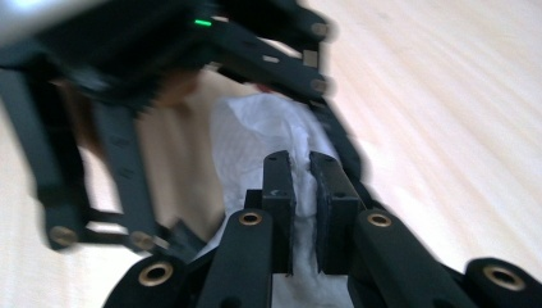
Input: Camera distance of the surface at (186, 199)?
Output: Close to 5.9 in.
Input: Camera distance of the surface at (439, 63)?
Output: Close to 8.4 in.
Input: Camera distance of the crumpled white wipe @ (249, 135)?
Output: Close to 4.4 in.
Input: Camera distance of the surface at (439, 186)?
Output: Close to 6.1 in.
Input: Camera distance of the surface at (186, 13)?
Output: Close to 3.6 in.
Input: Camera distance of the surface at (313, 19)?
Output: Close to 4.3 in.
